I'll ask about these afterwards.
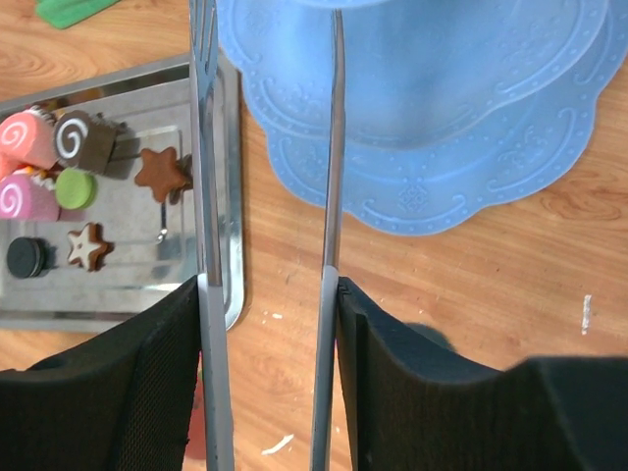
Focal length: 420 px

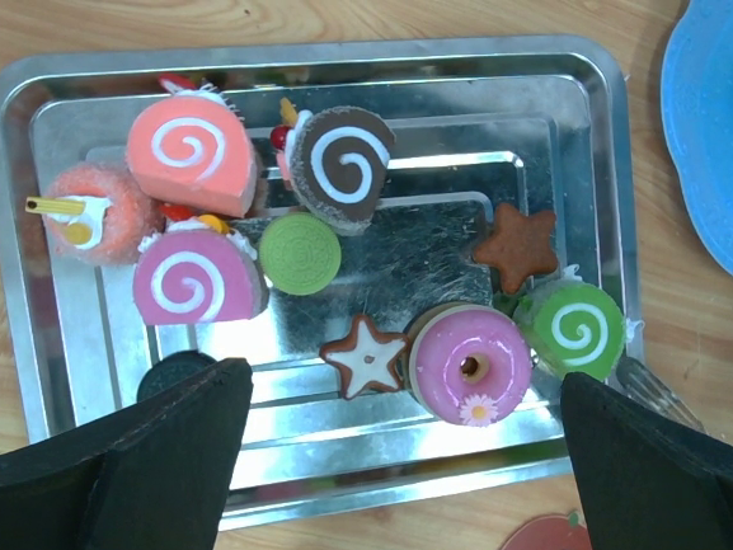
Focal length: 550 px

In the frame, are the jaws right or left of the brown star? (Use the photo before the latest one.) right
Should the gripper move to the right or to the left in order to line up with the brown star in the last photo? right
